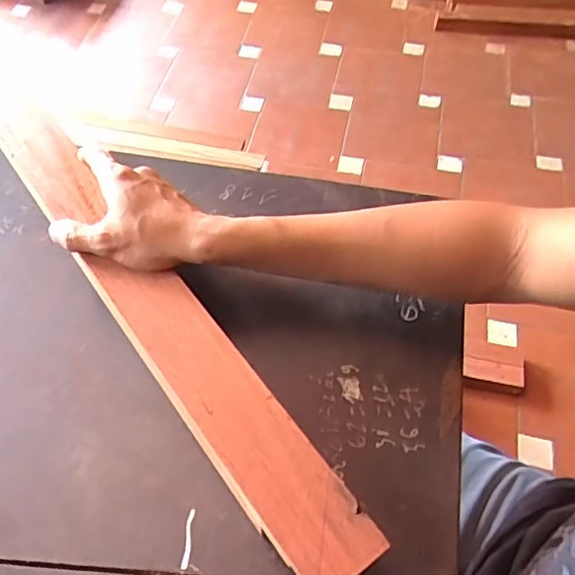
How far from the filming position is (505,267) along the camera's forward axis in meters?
0.411

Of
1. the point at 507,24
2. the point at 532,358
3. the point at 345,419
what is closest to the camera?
the point at 345,419

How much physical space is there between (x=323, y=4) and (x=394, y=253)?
212.0 centimetres

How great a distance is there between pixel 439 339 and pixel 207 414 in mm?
212

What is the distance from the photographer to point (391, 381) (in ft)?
1.481

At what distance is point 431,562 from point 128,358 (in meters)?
0.275

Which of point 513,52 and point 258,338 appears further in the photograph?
point 513,52

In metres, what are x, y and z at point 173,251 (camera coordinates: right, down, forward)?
(-0.087, -0.027, 0.422)

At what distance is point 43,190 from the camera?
491 mm

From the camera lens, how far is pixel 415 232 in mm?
416

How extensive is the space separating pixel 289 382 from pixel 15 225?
12.18 inches

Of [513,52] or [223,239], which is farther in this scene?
[513,52]

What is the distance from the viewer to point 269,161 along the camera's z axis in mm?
1838

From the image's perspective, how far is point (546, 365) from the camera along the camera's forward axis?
1385 mm

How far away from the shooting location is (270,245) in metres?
0.421

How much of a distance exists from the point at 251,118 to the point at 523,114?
94.0 centimetres

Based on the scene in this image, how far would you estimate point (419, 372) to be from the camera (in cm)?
45.7

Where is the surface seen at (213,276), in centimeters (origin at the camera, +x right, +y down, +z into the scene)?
(-6.6, -0.9, 49.6)

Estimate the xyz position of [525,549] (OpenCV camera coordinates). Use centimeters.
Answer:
(19.2, 21.3, 45.5)

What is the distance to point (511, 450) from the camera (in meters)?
1.351

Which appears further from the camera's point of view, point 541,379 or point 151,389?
point 541,379

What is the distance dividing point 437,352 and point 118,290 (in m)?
0.263

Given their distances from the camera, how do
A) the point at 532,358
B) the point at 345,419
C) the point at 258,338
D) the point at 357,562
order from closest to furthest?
the point at 357,562, the point at 345,419, the point at 258,338, the point at 532,358
